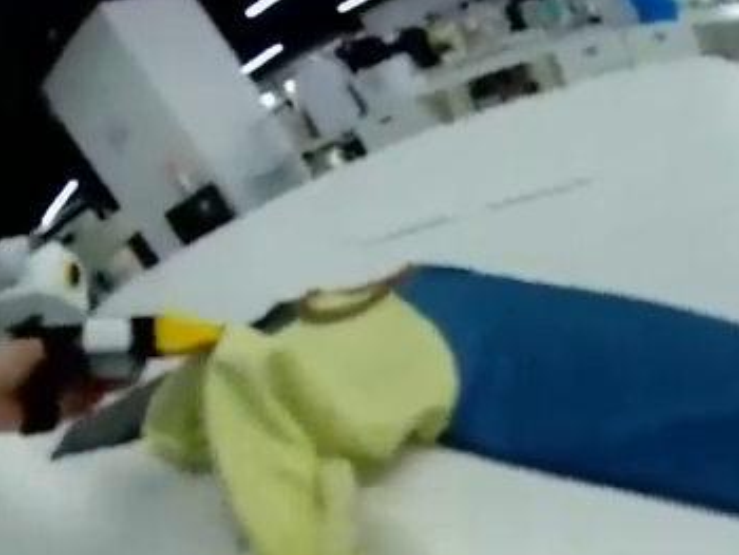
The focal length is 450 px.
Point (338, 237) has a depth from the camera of 65 centimetres.
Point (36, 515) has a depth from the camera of 37 centimetres.
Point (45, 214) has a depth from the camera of 482 centimetres.
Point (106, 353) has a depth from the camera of 26 centimetres.
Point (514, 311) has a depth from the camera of 30 centimetres.
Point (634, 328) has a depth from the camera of 23 centimetres.
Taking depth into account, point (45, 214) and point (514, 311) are 640 centimetres apart.
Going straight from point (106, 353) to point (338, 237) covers 43 centimetres.
